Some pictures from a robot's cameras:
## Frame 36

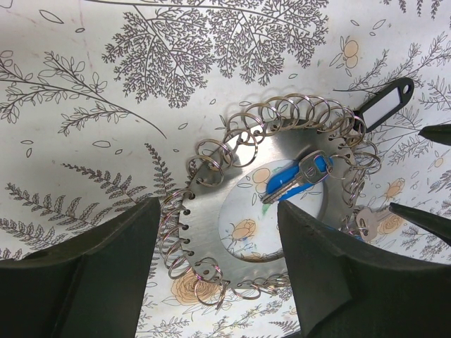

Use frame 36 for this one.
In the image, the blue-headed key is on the right.
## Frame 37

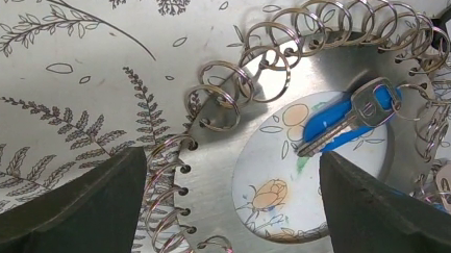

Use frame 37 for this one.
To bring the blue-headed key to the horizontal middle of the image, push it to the left.
